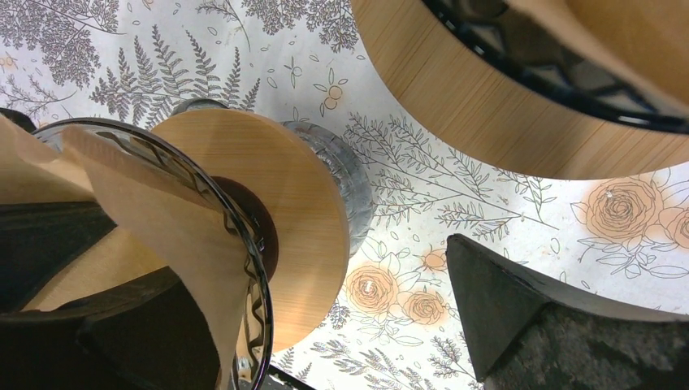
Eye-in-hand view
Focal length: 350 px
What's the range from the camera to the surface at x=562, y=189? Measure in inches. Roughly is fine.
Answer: 9
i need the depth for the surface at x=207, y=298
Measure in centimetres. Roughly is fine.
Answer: 9
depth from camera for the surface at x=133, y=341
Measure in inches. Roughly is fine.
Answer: 3
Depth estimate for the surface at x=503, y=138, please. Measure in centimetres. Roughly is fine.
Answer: 9
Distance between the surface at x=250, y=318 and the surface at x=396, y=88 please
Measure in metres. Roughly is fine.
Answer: 0.08
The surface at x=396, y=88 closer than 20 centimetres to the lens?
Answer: Yes
